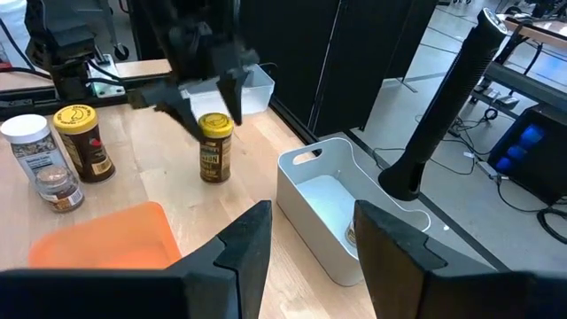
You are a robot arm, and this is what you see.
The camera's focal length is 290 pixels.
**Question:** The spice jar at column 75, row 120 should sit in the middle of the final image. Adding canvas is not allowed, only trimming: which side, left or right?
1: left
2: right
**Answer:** 2

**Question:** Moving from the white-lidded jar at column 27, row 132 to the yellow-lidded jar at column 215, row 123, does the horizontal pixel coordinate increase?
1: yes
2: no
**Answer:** 1

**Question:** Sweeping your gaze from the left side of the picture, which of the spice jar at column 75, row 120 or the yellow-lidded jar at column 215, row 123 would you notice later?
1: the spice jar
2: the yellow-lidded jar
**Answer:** 2

